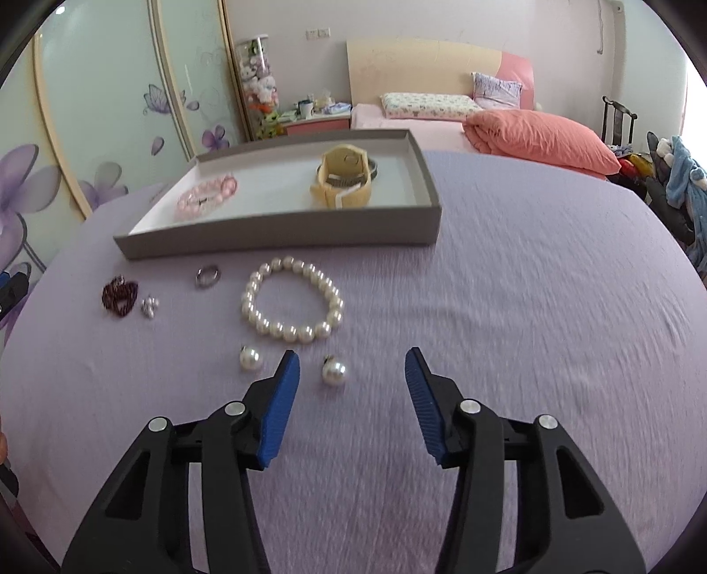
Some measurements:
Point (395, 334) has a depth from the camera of 15.2 cm.
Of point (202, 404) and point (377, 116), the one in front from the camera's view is point (202, 404).
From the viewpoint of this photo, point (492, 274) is 17.6 cm away.
